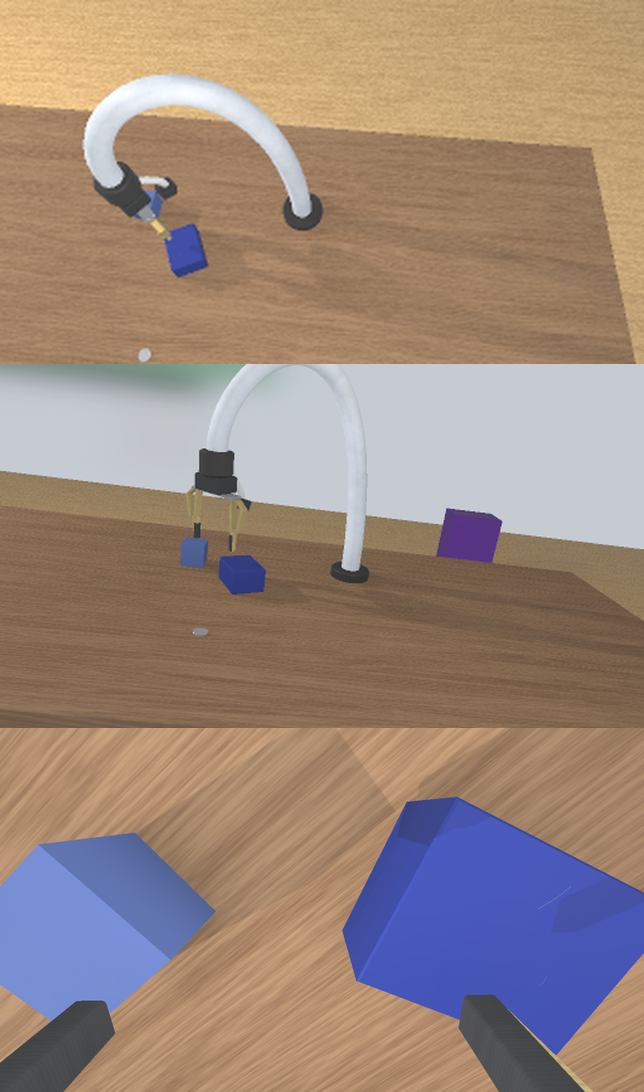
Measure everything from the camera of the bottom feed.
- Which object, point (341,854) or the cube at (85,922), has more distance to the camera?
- Point (341,854) is deeper.
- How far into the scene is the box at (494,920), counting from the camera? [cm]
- 9.7 cm from the camera.
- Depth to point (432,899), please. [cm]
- About 9.4 cm.
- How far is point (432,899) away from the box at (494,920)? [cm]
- roughly 2.3 cm
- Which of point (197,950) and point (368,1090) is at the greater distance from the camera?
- Point (368,1090) is further away.
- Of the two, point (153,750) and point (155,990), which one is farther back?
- Point (155,990), by depth.
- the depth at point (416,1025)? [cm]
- 16.9 cm or so.
